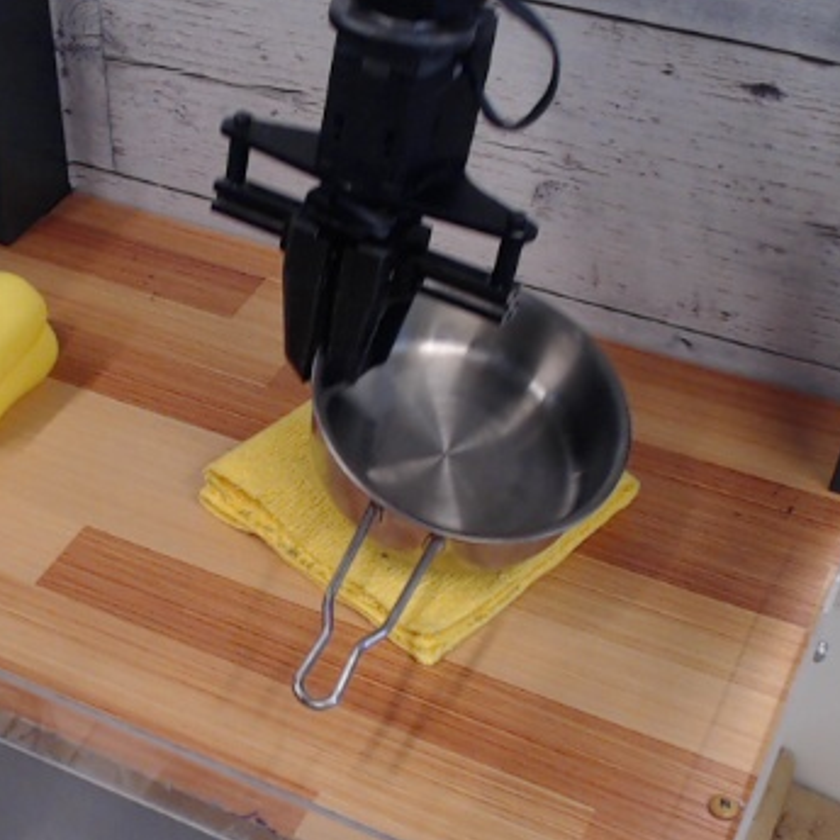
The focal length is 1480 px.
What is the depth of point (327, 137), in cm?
41.8
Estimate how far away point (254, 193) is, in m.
0.449
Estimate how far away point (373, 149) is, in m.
0.412
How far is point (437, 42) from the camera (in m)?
0.389
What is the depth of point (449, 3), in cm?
39.2
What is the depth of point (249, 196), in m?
0.449
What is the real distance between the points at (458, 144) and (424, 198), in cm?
3.3
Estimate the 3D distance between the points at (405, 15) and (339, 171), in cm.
4.8
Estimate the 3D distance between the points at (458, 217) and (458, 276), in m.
0.018
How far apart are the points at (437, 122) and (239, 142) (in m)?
0.063
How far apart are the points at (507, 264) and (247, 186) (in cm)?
8.9
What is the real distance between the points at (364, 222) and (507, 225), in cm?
5.2
